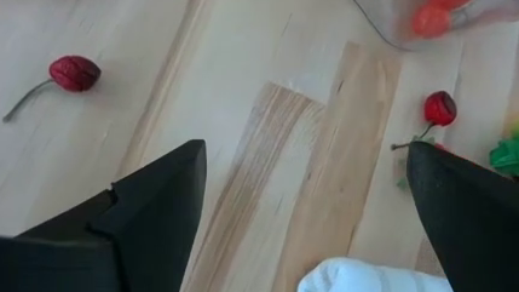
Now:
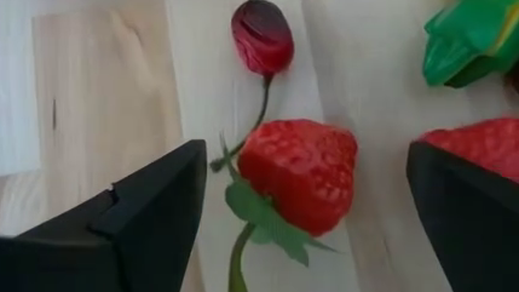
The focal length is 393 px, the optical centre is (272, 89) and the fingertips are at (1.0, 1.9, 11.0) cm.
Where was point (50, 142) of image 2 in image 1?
[334, 97]
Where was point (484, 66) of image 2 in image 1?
[515, 168]
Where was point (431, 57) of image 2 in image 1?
[496, 154]
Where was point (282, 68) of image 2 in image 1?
[444, 125]
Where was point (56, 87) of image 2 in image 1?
[345, 76]
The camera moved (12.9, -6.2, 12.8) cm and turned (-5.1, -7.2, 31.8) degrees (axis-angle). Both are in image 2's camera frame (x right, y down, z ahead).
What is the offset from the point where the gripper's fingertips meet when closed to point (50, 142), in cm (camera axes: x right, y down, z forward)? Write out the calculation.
In image 1: (334, 97)
Lens distortion: small
With the camera's turn undone = (334, 97) rotated by (5.1, 7.2, -31.8) degrees = (369, 15)
Disparity in x = 369 - 50 = 319 px
Pixels from centre = 369 - 272 = 97 px
Depth = (focal length * move right - pixels from centre * move ahead) / disparity = (393 * 12.9 - 97 * 12.8) / 319 = (5069.7 - 1241.6) / 319 = 3828.1 / 319 = 12.0 cm
Right of the camera = (x - centre x) * depth / focal length = (50 - 272) * 12.0 / 393 = -6.8 cm
Down from the camera = (y - centre y) * depth / focal length = (142 - 89) * 12.0 / 393 = 1.6 cm
Offset = (right, down, depth) - fingertips = (-6.8, 1.6, 12.0) - (1.0, 1.9, 11.0) = (-7.8, -0.3, 1.0) cm
Would closing now pinch that exact spot? no
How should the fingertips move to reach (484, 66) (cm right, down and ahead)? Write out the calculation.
In image 1: (515, 168)
Lens distortion: small
With the camera's turn undone = (515, 168) rotated by (5.1, 7.2, -31.8) degrees = (584, -27)
Disparity in x = 584 - 484 = 100 px
Pixels from centre = 584 - 272 = 312 px
Depth = (focal length * move right - pixels from centre * move ahead) / disparity = (393 * 12.9 - 312 * 12.8) / 100 = (5069.7 - 3993.6) / 100 = 1076.1 / 100 = 10.8 cm
Right of the camera = (x - centre x) * depth / focal length = (484 - 272) * 10.8 / 393 = 5.8 cm
Down from the camera = (y - centre y) * depth / focal length = (66 - 89) * 10.8 / 393 = -0.6 cm
Offset = (right, down, depth) - fingertips = (5.8, -0.6, 10.8) - (1.0, 1.9, 11.0) = (4.8, -2.5, -0.2) cm
Would closing now pinch that exact spot? no
